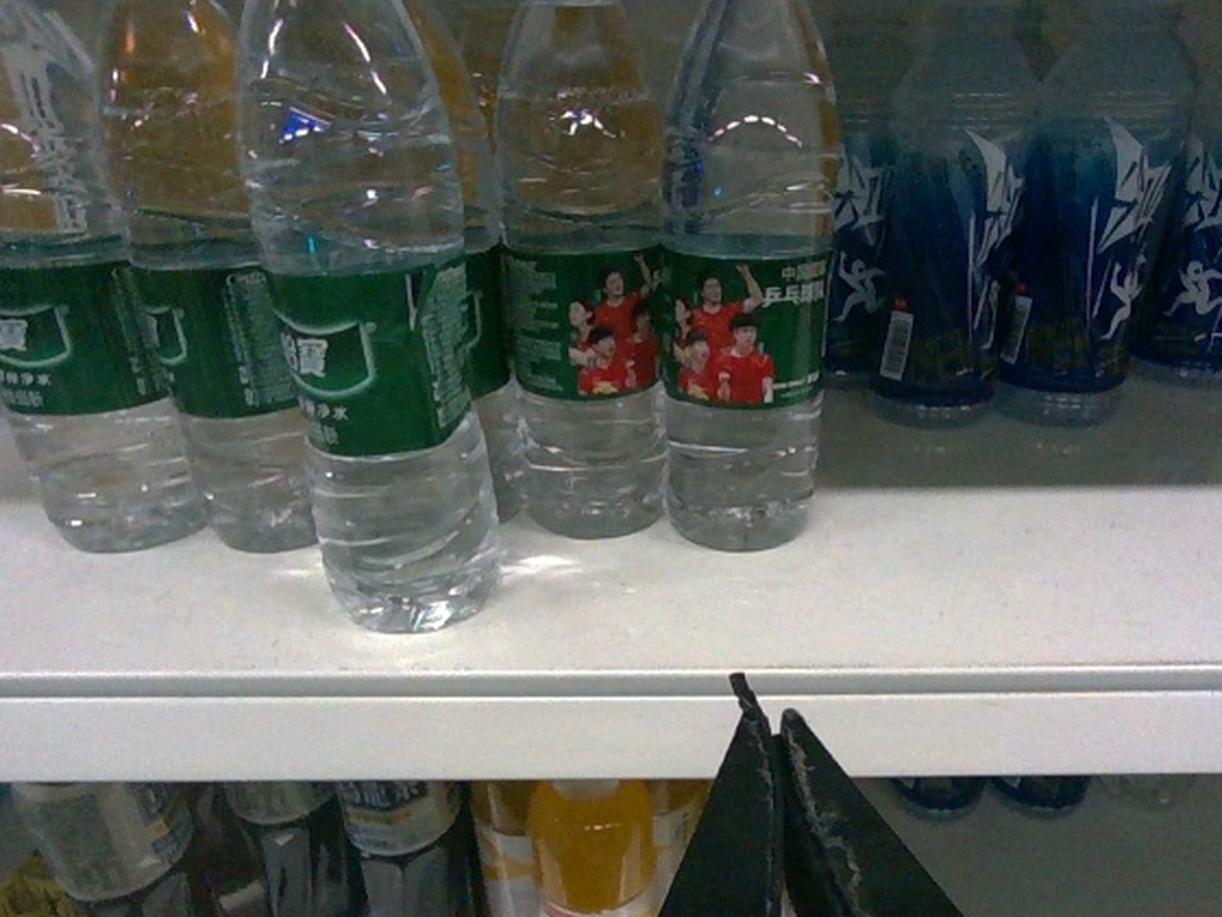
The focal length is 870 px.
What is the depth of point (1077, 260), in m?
0.44
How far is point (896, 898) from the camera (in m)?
0.07
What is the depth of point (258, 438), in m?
0.33
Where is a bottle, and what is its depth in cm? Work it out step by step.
Location: (756, 129)
Endpoints: (667, 268), (823, 279)
Size in the image = sqrt((823 - 667)**2 + (279 - 268)**2) = 156 px
Actual size ~ 5.6 cm
Distance from the camera = focal length * actual size / size in the image = 870 * 5.6 / 156 = 31.2 cm
